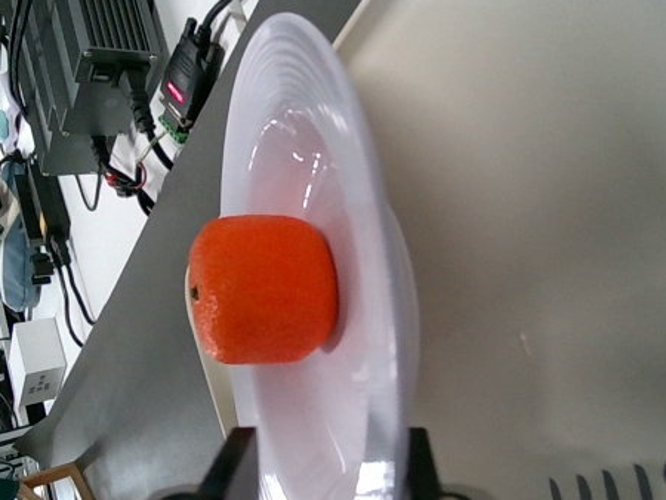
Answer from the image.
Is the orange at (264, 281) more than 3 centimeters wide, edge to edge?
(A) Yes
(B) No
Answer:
A
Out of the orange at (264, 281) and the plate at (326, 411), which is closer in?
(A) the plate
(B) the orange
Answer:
B
